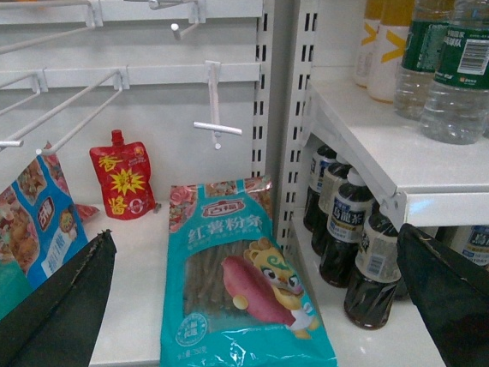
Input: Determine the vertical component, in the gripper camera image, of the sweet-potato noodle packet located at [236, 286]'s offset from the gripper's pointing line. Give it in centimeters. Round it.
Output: 29 down
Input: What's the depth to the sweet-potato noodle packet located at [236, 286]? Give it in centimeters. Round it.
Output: 45
